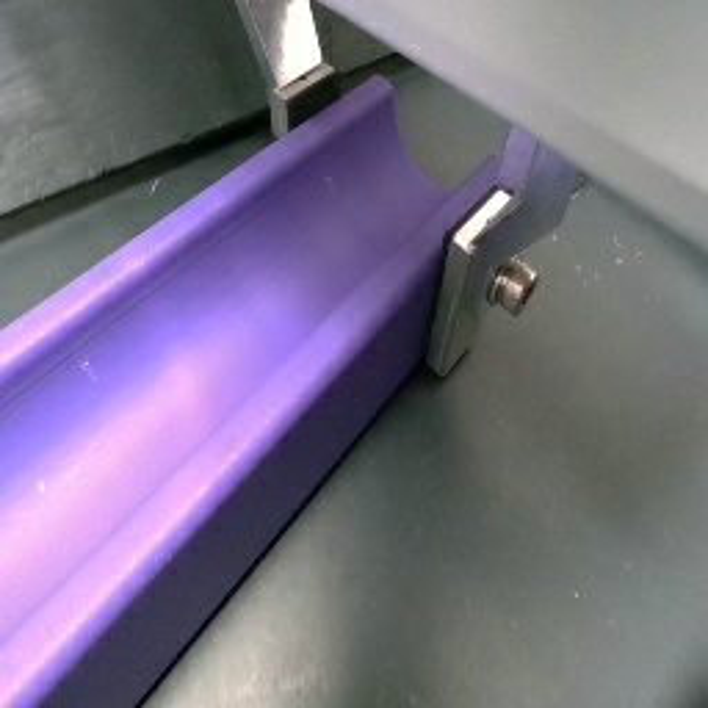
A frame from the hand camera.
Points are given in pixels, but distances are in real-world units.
how far between the spot at <164, 338> and the spot at <703, 336>
Roughly is fine.
About 18 cm apart.
Where along the depth axis is the spot at <181, 324>, counting from the camera? Roughly is fine.
Around 12 cm.
distance camera the spot at <42, 291>
Roughly is fine.
The camera is 15 cm from the spot at <42, 291>.
Estimate the camera's range to the spot at <164, 338>. Roughly is fine.
It's 12 cm away.
